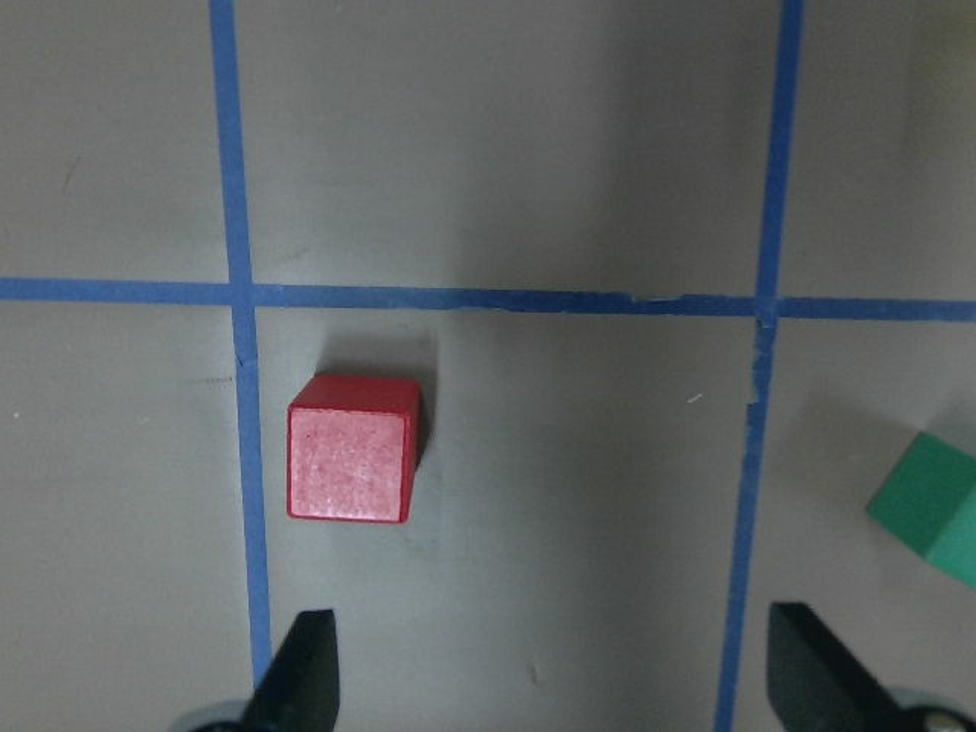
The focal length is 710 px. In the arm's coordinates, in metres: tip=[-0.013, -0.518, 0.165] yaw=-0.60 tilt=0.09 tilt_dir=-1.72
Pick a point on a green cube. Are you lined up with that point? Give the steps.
Green cube: pixel (923, 504)
Where the gripper would land: (505, 417)
Error right in the picture ≈ 0.186 m
Error up in the picture ≈ -0.039 m
Picture right, in the arm's axes = (cos(yaw), sin(yaw)) = (cos(-0.60), sin(-0.60)) = (0.825, -0.565)
Picture up, in the arm's axes = (-sin(yaw), cos(yaw)) = (0.565, 0.825)
Move = error right · picture right + error up · picture up = 0.186 · (0.825, -0.565) + (-0.039) · (0.565, 0.825) = (0.131, -0.137) m
New position = tip + move = (-0.013, -0.518) + (0.131, -0.137) = (0.118, -0.655) m
Distance to move = √(0.131² + (-0.137)²) = 0.190 m
Lined up (within 0.02 m)? 0.190 ≥ 0.02, so no
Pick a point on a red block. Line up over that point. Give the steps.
Red block: pixel (351, 423)
Where the gripper would land: (505, 417)
Error right in the picture ≈ -0.064 m
Error up in the picture ≈ 0.013 m
Picture right, in the arm's axes = (cos(yaw), sin(yaw)) = (cos(-0.60), sin(-0.60)) = (0.825, -0.565)
Picture up, in the arm's axes = (-sin(yaw), cos(yaw)) = (0.565, 0.825)
Move = error right · picture right + error up · picture up = -0.064 · (0.825, -0.565) + 0.013 · (0.565, 0.825) = (-0.045, 0.047) m
New position = tip + move = (-0.013, -0.518) + (-0.045, 0.047) = (-0.058, -0.471) m
Distance to move = √((-0.045)² + 0.047²) = 0.065 m
Lined up before moving (within 0.02 m)? 0.065 ≥ 0.02, so no
